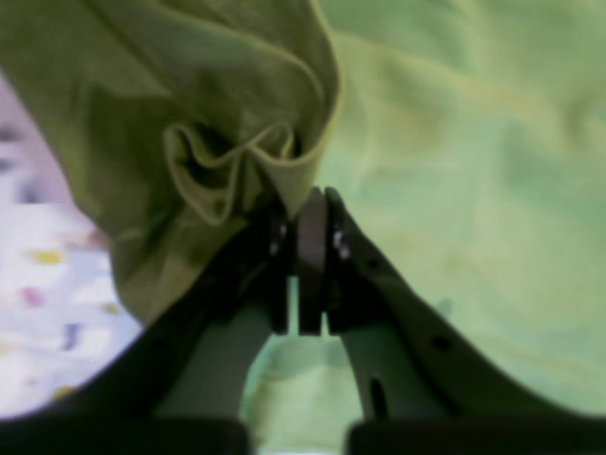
Quick one: the surface at (x=207, y=241) or the surface at (x=471, y=362), which is farther out from the camera?
[A] the surface at (x=207, y=241)
[B] the surface at (x=471, y=362)
Answer: [A]
Find the real distance, not the image one, between the surface at (x=471, y=362) and the surface at (x=76, y=204).
[A] 5.7 centimeters
[B] 12.1 centimeters
[C] 2.7 centimeters
Answer: [B]
How far does the surface at (x=190, y=66) lie from the point of view of this shot?
[A] 19.3 centimeters
[B] 10.5 centimeters
[C] 35.5 centimeters
Answer: [B]
Tell me the distance from the viewpoint to the surface at (x=208, y=197).
[A] 11.0 centimeters
[B] 6.7 centimeters
[C] 17.8 centimeters
Answer: [A]
Which is at less depth: the surface at (x=76, y=204) or the surface at (x=396, y=390)?
[A] the surface at (x=396, y=390)
[B] the surface at (x=76, y=204)
Answer: [A]
Quick check: how far is the surface at (x=80, y=222) from the surface at (x=396, y=390)?
[A] 11.1 centimeters
[B] 5.1 centimeters
Answer: [A]
Depth reading at the surface at (x=80, y=222)?
[A] 25.3 centimeters
[B] 11.6 centimeters
[C] 5.3 centimeters
Answer: [B]
